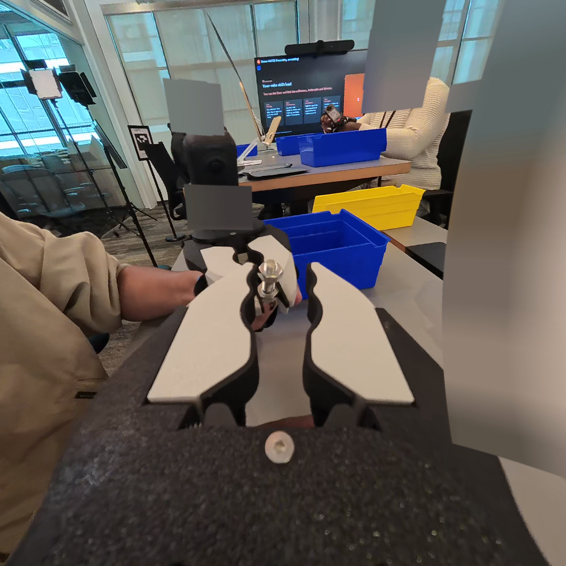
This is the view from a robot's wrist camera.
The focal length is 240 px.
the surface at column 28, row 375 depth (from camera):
0.277 metres
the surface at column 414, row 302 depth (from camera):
0.414 metres
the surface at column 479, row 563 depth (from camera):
0.036 metres
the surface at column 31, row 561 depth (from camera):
0.039 metres
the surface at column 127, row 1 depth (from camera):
3.226 metres
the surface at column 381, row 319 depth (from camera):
0.088 metres
